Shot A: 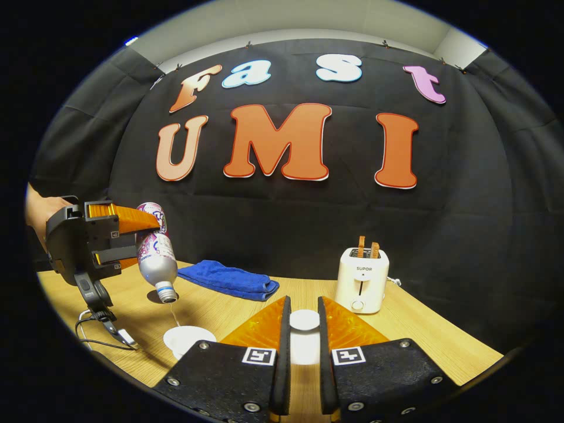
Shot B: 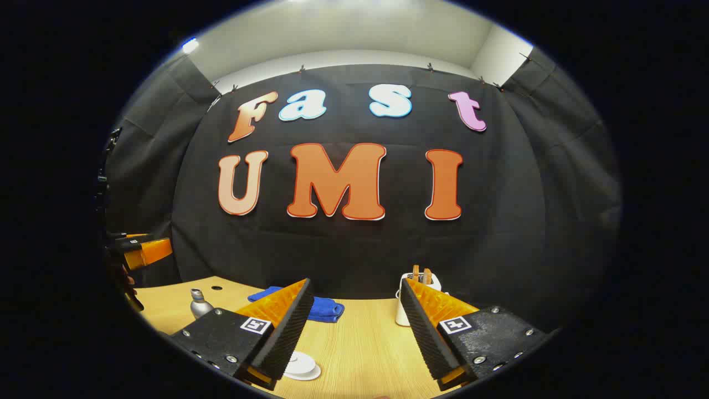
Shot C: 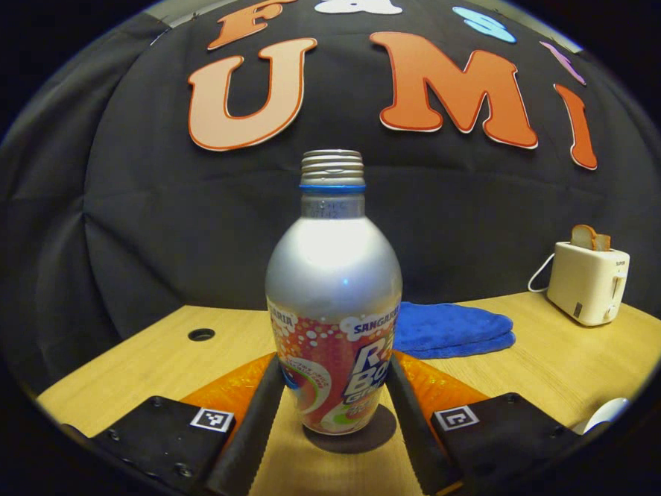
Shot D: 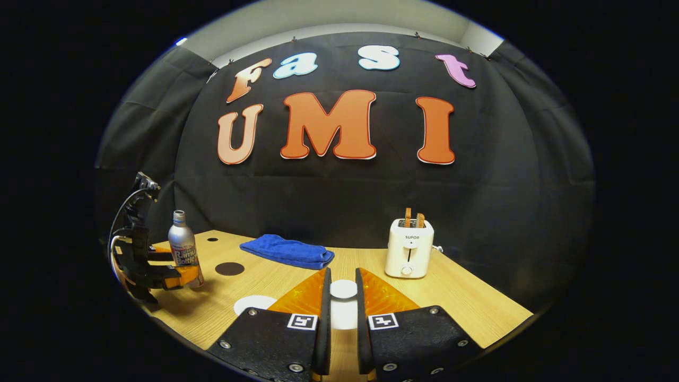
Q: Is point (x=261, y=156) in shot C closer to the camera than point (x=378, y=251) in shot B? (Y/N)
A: Y
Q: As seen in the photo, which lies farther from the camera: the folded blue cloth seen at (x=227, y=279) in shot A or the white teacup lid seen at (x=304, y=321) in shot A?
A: the folded blue cloth
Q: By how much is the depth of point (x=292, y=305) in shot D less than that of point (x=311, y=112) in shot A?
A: 18.4 inches
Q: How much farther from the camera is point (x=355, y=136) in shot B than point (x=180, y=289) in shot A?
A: 6.6 inches
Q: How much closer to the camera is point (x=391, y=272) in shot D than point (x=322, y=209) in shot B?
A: 8.8 inches
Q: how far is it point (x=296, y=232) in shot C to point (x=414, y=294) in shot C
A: 17.9 inches
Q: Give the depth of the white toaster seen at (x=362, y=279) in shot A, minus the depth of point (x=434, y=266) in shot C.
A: -4.5 inches
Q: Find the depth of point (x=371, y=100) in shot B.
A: 25.3 inches
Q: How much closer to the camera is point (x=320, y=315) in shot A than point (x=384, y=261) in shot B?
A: 19.3 inches
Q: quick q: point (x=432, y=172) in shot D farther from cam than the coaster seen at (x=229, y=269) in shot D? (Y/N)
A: Y
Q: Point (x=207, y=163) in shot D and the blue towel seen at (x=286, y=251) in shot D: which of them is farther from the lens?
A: point (x=207, y=163) in shot D
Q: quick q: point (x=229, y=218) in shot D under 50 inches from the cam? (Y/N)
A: Y
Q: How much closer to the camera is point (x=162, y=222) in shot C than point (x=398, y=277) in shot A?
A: 3.6 inches
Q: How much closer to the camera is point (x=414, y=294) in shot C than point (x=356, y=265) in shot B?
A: 5.0 inches
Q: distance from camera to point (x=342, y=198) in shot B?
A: 24.3 inches
